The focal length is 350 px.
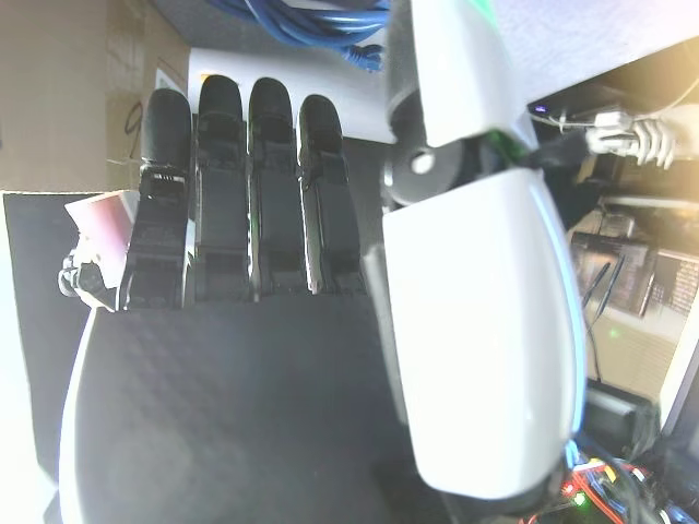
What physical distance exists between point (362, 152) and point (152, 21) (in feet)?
1.766

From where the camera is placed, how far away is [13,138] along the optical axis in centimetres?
12.6

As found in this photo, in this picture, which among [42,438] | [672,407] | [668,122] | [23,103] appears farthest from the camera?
[668,122]

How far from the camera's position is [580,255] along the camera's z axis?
2.396 m

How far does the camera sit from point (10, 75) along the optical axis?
12.0 cm

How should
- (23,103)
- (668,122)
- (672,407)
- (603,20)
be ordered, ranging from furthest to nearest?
1. (668,122)
2. (672,407)
3. (603,20)
4. (23,103)

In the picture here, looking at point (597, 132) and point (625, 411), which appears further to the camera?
point (597, 132)

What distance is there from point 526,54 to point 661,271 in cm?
207.9

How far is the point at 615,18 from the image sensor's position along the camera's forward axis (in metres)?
0.173

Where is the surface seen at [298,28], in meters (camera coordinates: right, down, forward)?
(-0.030, -0.145, 0.194)

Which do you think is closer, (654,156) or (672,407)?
(672,407)

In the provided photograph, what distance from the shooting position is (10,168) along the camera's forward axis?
12.6 cm

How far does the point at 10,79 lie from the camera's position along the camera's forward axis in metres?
0.120

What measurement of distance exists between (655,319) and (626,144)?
4.730 ft

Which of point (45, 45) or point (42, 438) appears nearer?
point (45, 45)

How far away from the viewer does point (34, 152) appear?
138 millimetres

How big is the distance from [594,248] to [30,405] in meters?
2.806

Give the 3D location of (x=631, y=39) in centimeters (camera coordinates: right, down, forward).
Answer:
(16.5, -14.2, 19.0)

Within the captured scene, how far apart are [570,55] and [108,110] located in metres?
0.292

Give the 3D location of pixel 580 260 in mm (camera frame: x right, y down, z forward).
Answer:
(1607, -147, 2392)

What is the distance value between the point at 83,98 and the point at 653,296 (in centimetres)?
239.1

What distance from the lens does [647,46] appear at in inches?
7.66

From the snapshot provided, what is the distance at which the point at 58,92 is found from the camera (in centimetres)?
14.7
